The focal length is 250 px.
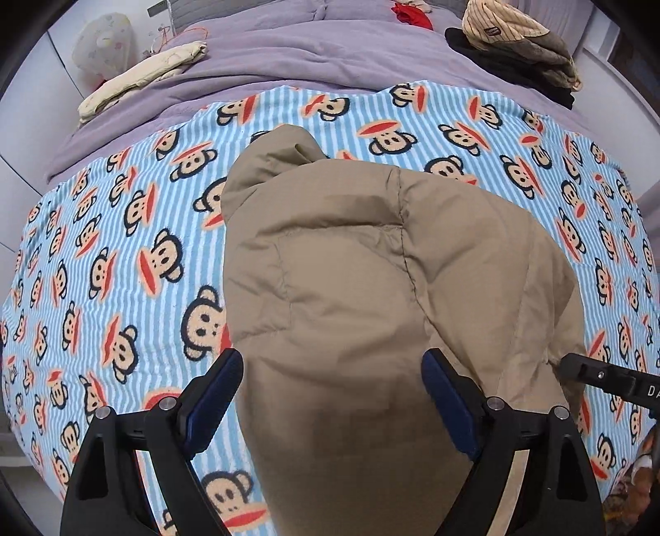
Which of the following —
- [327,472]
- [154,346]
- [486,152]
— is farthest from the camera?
[486,152]

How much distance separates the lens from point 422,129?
32.1cm

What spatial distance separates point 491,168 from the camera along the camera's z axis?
28.5 cm

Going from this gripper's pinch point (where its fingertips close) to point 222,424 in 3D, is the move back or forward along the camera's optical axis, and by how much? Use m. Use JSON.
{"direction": "forward", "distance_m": 0.068}

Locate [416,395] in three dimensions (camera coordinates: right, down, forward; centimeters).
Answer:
(3.5, 4.8, 9.6)

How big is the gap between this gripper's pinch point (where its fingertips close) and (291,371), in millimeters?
33

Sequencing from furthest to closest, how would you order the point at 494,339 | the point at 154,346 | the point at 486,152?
the point at 486,152
the point at 154,346
the point at 494,339

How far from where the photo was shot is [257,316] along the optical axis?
11.9cm

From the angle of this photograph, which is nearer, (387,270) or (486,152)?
(387,270)

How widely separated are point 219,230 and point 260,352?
206 mm

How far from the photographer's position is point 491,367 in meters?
0.106

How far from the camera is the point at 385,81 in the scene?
1.148 feet

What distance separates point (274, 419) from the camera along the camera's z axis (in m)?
0.102

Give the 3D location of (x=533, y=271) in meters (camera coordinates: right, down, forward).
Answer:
(0.110, -0.005, 0.108)

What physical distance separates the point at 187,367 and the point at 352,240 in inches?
8.81

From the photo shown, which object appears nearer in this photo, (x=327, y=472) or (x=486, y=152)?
(x=327, y=472)

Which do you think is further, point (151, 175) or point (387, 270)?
point (151, 175)

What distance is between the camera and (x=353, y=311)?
0.337ft

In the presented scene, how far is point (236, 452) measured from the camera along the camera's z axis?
0.189 m

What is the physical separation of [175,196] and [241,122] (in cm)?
15.6

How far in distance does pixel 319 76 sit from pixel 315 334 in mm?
478

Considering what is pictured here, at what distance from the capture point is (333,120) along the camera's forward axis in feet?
1.043

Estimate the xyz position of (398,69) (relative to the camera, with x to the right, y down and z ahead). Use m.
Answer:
(0.132, -0.425, 0.367)

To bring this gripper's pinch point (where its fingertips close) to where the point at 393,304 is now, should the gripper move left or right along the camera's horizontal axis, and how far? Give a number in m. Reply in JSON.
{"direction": "right", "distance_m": 0.025}

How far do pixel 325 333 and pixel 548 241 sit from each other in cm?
13.8

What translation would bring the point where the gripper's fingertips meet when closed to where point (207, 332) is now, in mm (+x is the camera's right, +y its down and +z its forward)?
(-125, 16, 100)

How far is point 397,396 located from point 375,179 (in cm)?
9.8
